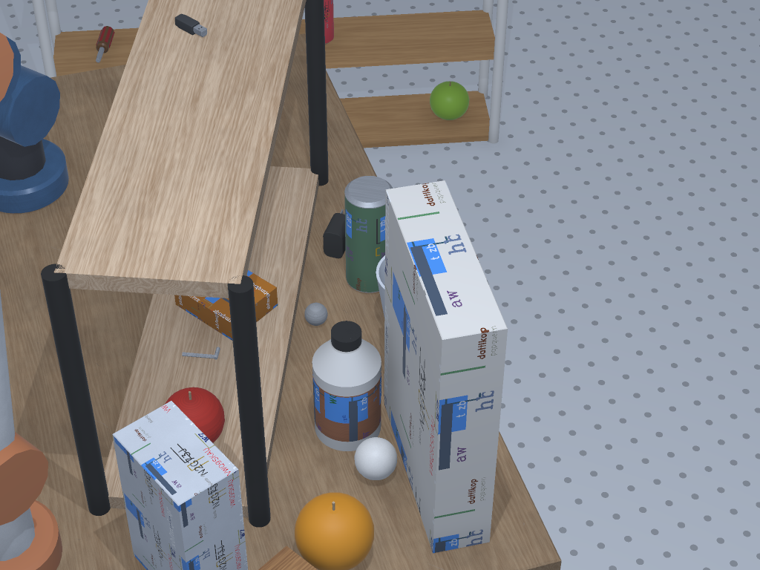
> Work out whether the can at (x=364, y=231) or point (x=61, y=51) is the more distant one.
point (x=61, y=51)
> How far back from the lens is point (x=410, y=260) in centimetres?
136
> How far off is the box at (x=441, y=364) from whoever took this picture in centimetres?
130
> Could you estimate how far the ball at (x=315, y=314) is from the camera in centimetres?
169
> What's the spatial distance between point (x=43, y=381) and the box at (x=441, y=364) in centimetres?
54
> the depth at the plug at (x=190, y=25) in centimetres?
155
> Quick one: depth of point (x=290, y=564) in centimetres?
142
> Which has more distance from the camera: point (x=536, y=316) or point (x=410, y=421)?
point (x=536, y=316)
